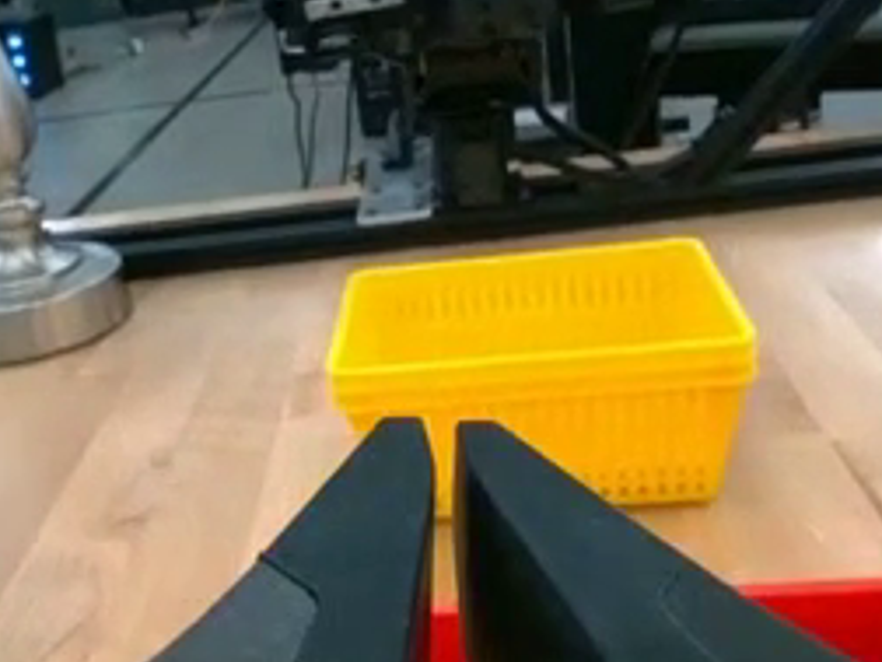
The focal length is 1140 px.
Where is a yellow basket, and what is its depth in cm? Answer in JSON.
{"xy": [565, 323], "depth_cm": 51.6}
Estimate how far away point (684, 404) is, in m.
0.410
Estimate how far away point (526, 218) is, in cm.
75.0
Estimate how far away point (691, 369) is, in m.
0.398
